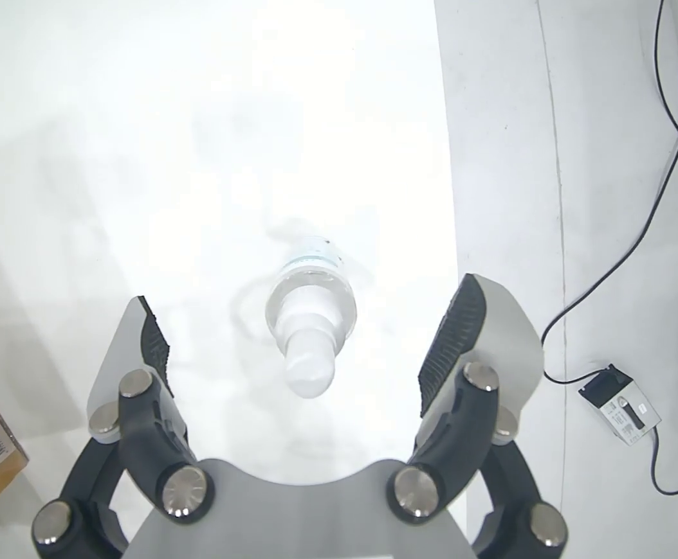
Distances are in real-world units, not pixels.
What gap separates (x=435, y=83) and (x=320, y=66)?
7.4 centimetres

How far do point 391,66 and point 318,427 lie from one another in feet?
0.904

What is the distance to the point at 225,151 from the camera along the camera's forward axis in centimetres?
19.2

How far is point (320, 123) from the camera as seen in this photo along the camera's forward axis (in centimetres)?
19.2

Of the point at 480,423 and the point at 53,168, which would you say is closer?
the point at 480,423

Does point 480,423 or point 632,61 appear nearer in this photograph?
point 480,423

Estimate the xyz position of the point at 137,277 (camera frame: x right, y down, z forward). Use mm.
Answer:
(-147, 0, 215)

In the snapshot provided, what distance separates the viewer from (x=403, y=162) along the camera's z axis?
0.205 meters

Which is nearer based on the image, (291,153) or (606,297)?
(291,153)

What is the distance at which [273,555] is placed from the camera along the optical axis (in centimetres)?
5.5

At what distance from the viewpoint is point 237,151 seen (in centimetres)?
19.3

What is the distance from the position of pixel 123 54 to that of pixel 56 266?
0.511 ft

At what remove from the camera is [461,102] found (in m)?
0.729

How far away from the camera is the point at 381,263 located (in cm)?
22.5

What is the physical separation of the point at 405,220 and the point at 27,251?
274mm

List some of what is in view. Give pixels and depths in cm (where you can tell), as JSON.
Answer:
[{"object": "white table", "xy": [107, 120], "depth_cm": 17.9}, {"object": "white cap", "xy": [309, 350]}]

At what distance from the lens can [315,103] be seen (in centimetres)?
18.8

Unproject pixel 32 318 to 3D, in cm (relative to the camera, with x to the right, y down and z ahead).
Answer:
(-23.8, 3.2, 21.9)
